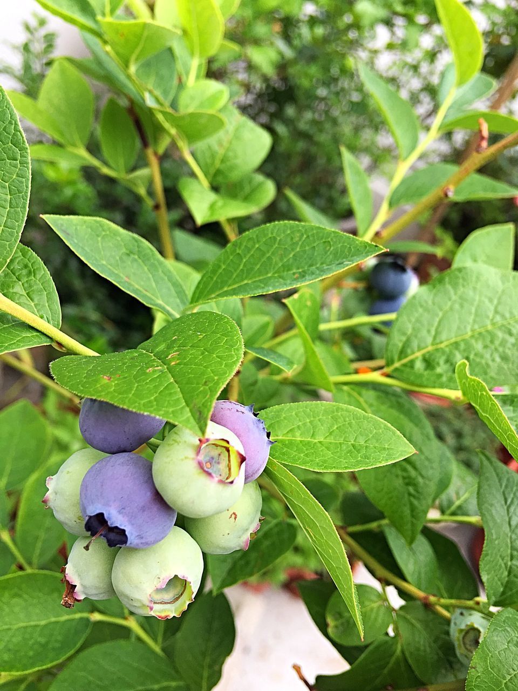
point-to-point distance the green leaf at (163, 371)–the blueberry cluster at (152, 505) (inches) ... 0.8
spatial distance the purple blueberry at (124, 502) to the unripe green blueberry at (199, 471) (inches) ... 0.5
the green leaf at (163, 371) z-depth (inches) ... 4.0
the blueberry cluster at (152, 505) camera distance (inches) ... 4.2
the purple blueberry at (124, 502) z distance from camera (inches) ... 4.1
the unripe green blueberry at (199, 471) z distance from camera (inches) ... 4.0
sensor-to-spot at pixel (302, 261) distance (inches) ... 5.3
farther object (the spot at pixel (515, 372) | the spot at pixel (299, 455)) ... spot at pixel (515, 372)
